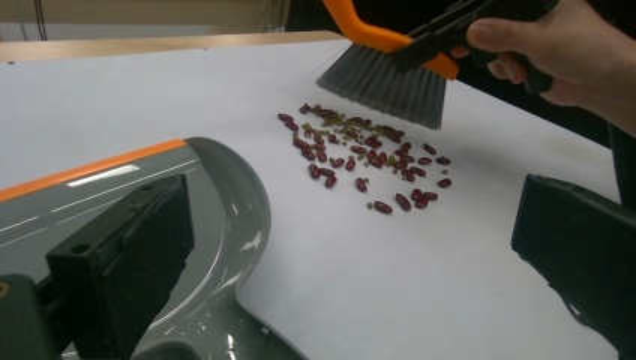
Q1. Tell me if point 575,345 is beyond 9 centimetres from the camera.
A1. Yes.

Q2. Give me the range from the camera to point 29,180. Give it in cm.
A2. Estimated at 19.7 centimetres.

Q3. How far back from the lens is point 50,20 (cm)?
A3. Depth: 117.1 centimetres.

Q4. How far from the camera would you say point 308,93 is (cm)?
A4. 40.0 centimetres, roughly.

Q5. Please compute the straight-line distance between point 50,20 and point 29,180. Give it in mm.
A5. Estimated: 1384 millimetres.

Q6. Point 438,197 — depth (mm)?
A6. 290 millimetres or so.

